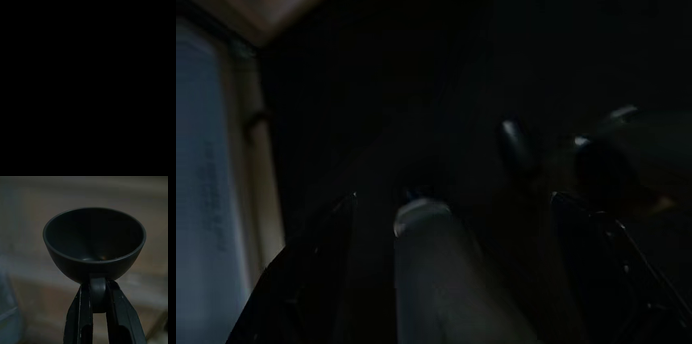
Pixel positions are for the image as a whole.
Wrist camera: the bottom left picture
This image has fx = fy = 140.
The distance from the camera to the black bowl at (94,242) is 17.0cm.
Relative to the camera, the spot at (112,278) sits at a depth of 10.5cm.
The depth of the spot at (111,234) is 15.7cm.
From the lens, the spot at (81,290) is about 8.5cm away.
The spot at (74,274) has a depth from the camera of 10.4cm.
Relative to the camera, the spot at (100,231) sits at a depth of 16.2cm.
